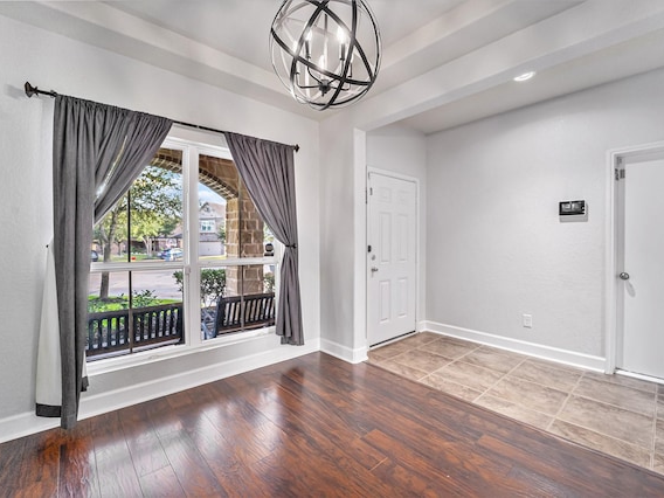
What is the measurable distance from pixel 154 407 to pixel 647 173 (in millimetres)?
4655

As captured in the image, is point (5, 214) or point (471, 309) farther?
point (471, 309)

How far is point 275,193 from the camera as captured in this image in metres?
3.22

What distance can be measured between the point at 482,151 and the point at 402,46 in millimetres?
1961

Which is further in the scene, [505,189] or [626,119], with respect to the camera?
[505,189]

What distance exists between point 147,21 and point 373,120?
193 centimetres

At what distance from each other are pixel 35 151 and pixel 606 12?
366 centimetres

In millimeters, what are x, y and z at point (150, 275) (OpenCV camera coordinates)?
(-1518, 219, 2761)

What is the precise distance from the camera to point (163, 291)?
2836mm

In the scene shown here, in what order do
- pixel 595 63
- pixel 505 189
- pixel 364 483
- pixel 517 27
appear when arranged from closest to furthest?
pixel 364 483
pixel 517 27
pixel 595 63
pixel 505 189

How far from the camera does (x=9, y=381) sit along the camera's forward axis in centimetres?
218

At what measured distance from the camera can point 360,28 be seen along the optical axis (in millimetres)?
2321

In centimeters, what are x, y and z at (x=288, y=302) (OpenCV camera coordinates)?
(-44, 54, 329)

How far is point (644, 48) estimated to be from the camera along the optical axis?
2375 millimetres

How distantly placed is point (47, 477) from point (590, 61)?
4.76 metres

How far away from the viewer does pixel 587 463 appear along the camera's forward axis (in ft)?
5.82

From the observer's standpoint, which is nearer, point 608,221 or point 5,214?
point 5,214

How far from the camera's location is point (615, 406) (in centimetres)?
236

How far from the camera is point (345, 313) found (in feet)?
11.4

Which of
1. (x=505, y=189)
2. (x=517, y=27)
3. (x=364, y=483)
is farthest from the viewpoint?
(x=505, y=189)

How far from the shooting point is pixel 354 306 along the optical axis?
3371 mm

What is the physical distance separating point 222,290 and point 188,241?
571 millimetres

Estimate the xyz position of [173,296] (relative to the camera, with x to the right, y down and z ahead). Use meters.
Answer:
(-1.39, 0.42, 2.89)
